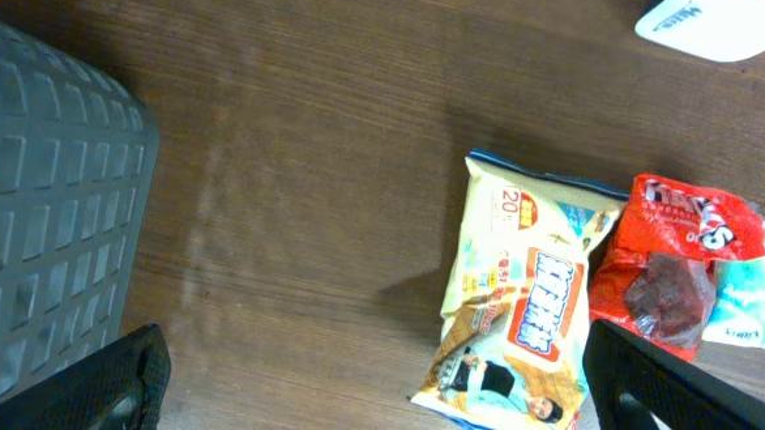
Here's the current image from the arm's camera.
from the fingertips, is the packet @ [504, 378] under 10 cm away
no
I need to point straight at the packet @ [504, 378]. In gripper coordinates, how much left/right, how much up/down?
9.3 cm right / 18.8 cm down
